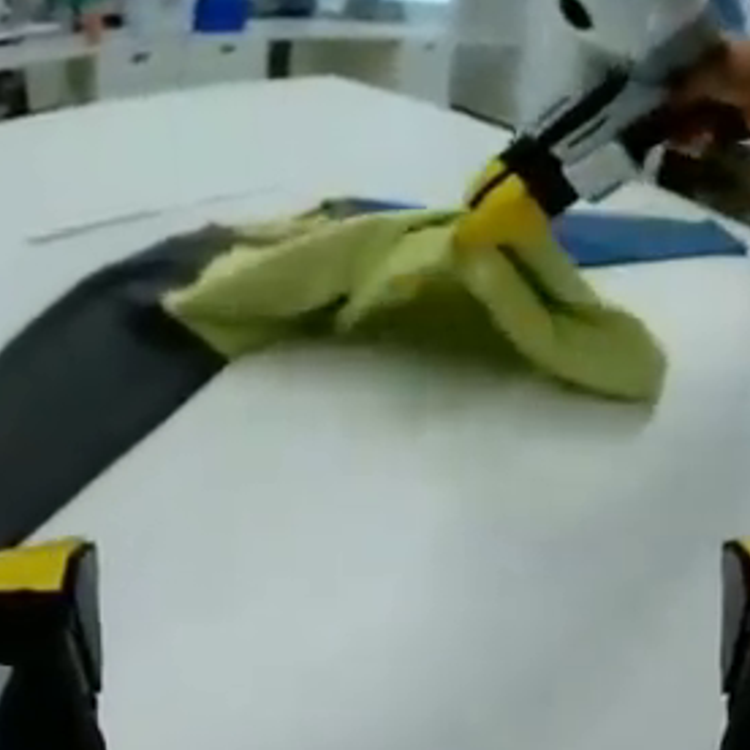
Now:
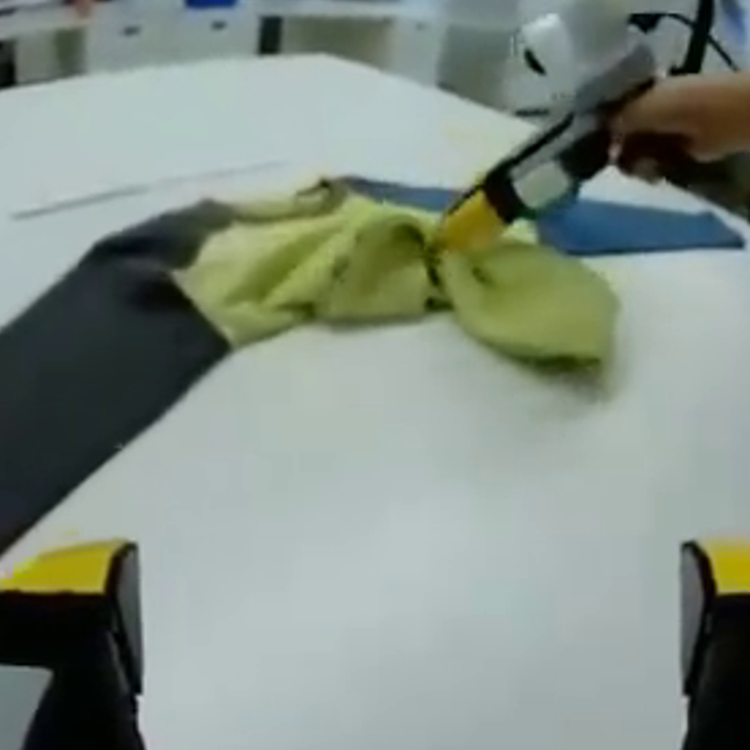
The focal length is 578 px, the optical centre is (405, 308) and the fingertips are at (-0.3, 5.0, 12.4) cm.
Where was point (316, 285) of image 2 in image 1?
[319, 301]
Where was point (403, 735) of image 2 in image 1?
[394, 733]
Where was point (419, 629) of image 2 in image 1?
[415, 632]
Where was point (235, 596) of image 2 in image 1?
[225, 600]
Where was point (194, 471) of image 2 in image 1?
[191, 481]
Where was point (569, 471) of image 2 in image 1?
[573, 478]
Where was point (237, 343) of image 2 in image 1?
[237, 359]
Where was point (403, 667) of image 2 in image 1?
[397, 668]
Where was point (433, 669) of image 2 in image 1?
[428, 671]
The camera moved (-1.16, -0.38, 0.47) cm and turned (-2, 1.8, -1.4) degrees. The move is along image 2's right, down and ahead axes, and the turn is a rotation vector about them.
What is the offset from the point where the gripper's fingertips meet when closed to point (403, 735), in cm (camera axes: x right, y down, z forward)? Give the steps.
In image 1: (394, 733)
Lens distortion: too large to triangulate
Estimated depth ≈ 15.2 cm
Right of the camera ≈ -0.1 cm
Down from the camera ≈ 14.0 cm
From the fingertips = (right, down, depth) − fingertips = (-0.1, 14.0, 15.2) − (-0.3, 5.0, 12.4) = (0.2, 9.0, 2.8) cm
Between the fingers? no
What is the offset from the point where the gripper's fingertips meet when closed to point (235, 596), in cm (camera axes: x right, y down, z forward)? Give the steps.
In image 1: (225, 600)
Lens distortion: too large to triangulate
Estimated depth ≈ 18.9 cm
Right of the camera ≈ -6.3 cm
Down from the camera ≈ 10.7 cm
From the fingertips = (right, down, depth) − fingertips = (-6.3, 10.7, 18.9) − (-0.3, 5.0, 12.4) = (-6.0, 5.7, 6.5) cm
Between the fingers? no
